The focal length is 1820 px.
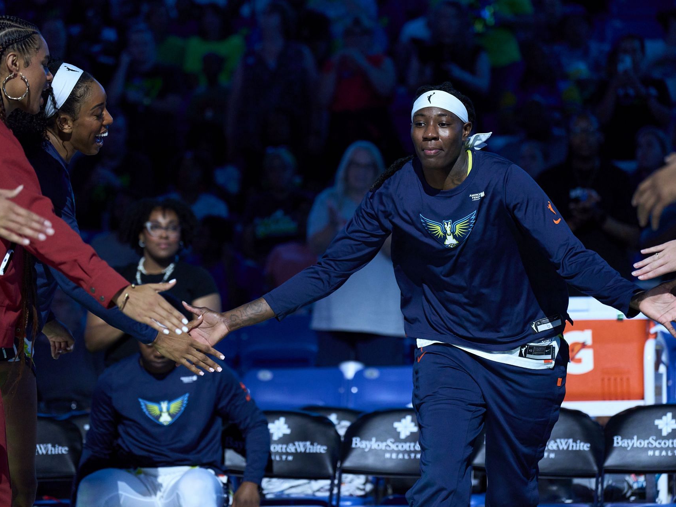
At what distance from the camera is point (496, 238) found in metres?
7.77

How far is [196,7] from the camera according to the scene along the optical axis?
19.0m

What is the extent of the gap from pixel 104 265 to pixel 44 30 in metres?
12.1

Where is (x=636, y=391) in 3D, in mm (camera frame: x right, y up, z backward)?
(1834, -849, -11188)

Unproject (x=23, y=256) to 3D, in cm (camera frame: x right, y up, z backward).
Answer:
(-114, -1, -660)

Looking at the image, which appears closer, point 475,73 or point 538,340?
point 538,340

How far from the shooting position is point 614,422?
10.1 m

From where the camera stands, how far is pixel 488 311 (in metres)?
7.77

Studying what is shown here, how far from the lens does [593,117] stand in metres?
13.7

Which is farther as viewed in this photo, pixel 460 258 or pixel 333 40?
pixel 333 40

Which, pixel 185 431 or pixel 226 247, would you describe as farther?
pixel 226 247

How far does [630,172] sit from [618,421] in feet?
20.9

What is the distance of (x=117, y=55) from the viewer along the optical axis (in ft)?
60.6

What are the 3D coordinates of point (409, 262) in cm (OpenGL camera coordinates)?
(32, -4, -808)

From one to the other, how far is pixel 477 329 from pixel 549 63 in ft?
32.5

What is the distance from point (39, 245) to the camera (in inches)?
231

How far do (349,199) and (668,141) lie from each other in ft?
10.4

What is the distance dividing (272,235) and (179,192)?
1.16 m

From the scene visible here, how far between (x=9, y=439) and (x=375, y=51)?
10806 millimetres

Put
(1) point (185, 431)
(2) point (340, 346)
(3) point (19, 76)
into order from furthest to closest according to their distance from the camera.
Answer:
1. (2) point (340, 346)
2. (1) point (185, 431)
3. (3) point (19, 76)

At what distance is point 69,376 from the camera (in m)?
13.1

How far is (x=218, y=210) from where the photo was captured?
54.1 ft

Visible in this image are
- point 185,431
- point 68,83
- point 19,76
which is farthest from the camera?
point 185,431
